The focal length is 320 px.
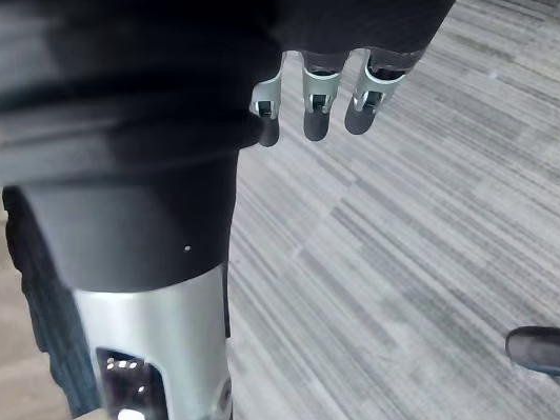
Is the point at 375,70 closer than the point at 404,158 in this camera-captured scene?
Yes

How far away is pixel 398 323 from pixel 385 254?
136 millimetres

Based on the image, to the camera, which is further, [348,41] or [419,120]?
[419,120]

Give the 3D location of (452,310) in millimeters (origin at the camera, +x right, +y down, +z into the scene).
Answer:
(310, 180, 576)

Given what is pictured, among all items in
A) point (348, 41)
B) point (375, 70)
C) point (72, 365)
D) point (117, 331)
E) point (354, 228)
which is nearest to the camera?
point (117, 331)

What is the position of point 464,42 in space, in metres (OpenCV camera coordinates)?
(0.367, -0.333, 0.643)

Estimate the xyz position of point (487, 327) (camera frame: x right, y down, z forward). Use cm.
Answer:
(35.3, 20.0, 54.3)

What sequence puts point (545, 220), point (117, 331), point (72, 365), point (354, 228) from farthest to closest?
1. point (72, 365)
2. point (354, 228)
3. point (545, 220)
4. point (117, 331)

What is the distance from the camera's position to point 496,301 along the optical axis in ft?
1.78

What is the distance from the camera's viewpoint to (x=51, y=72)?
45 mm

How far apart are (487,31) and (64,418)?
130.2cm

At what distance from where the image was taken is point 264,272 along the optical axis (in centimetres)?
81.9

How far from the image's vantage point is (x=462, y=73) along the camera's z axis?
25.04 inches

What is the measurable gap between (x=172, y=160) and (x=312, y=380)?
2.422ft

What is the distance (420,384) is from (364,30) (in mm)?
657

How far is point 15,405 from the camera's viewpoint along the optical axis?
74.9 centimetres

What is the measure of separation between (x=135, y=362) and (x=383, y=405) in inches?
26.43

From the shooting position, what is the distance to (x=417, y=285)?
613 mm

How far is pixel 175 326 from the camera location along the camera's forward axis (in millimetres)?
64

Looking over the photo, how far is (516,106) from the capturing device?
1.896 ft

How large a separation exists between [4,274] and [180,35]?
1.35 m

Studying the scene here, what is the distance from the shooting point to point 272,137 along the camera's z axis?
161mm

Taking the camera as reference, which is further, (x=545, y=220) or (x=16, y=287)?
(x=16, y=287)
